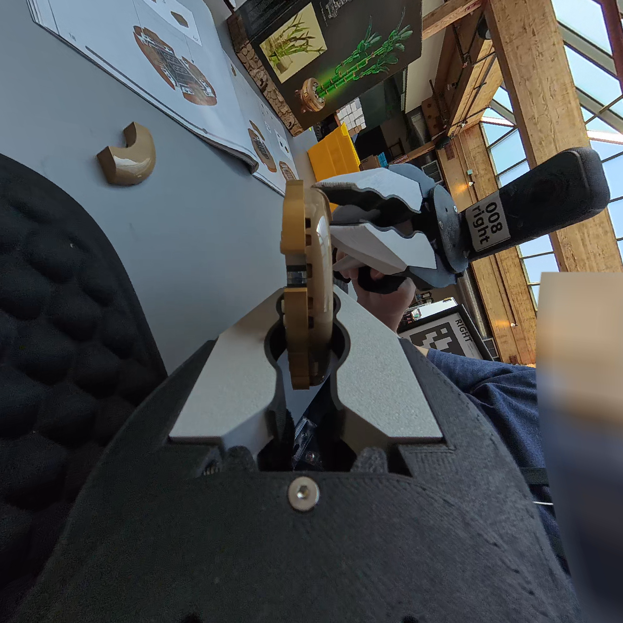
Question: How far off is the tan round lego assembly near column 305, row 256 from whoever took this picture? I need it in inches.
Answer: 3.7 inches

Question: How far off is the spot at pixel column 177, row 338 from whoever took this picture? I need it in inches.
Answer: 5.9 inches

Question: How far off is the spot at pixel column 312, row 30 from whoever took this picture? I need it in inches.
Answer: 14.8 inches

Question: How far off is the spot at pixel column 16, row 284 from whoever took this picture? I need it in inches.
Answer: 3.2 inches

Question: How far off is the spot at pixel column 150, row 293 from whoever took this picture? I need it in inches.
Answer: 5.7 inches

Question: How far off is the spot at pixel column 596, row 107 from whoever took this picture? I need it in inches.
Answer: 175.4 inches

